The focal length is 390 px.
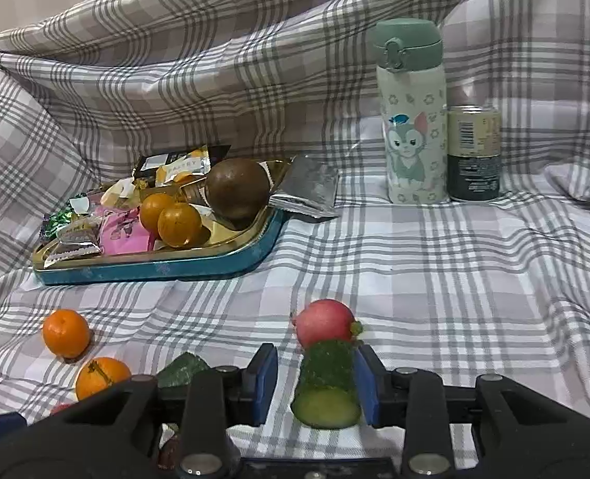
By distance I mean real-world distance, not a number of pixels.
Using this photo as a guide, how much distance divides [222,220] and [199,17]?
27.0 cm

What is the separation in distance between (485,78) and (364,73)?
0.133 m

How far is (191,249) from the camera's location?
31.6 cm

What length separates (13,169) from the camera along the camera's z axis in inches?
16.85

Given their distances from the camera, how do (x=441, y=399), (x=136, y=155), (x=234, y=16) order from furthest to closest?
(x=136, y=155) > (x=234, y=16) > (x=441, y=399)

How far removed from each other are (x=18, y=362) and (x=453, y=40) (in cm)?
51.0

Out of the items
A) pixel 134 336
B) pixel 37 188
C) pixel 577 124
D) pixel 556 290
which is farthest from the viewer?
pixel 37 188

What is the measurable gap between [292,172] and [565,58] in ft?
1.022

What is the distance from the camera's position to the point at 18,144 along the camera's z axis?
17.36 inches

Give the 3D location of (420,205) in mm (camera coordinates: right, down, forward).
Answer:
(122, -34, 366)

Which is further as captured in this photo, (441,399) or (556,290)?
(556,290)

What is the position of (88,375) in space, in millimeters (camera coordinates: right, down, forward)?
(-133, 84, 212)

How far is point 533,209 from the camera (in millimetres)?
313

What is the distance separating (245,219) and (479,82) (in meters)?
0.274

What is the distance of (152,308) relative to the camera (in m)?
0.309

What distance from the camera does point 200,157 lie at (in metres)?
0.469

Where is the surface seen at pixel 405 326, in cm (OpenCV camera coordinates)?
(7.2, 5.7, 24.1)

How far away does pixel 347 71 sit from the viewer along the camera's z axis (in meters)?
0.404

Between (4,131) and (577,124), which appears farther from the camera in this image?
(4,131)

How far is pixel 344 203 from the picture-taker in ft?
1.271

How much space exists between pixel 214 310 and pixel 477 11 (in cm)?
36.4

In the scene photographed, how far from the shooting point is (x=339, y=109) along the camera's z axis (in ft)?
1.417

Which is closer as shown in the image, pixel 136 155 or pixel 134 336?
pixel 134 336
